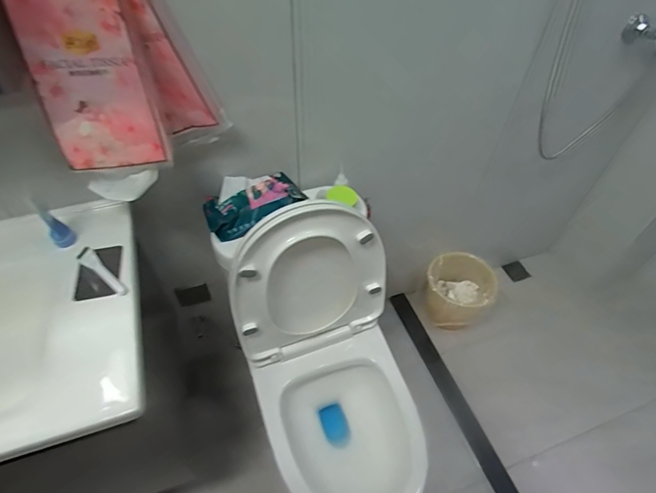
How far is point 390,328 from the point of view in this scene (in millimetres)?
1570

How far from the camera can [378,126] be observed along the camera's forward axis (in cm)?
100.3

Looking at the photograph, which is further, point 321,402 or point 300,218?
point 321,402

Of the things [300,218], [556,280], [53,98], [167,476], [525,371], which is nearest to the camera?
[53,98]

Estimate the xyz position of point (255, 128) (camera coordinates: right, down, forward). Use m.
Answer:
(-0.152, -0.247, 0.834)

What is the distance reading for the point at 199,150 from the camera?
81.3 centimetres

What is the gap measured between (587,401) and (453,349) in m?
0.48

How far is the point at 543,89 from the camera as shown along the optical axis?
104.5 centimetres

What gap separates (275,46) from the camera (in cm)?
73.5

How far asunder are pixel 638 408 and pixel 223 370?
147.0 cm

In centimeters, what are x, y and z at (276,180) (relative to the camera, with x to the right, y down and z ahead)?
(-12.0, -15.5, 92.8)

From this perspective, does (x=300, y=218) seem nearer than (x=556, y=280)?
Yes

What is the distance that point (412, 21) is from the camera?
2.804ft

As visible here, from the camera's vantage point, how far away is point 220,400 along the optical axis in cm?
134.2

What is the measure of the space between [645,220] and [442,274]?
2.363 feet

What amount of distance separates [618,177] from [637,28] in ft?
1.94

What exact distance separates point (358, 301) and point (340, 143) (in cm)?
39.9

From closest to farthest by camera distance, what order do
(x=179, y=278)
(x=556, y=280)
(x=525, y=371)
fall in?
(x=179, y=278) → (x=525, y=371) → (x=556, y=280)

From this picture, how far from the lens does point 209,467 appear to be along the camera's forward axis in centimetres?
124.6

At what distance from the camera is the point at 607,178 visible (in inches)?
58.87

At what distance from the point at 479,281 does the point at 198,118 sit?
125.0cm

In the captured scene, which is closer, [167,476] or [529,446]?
[167,476]

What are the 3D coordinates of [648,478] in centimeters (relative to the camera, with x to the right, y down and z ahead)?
(103.8, 74.9, 128.6)
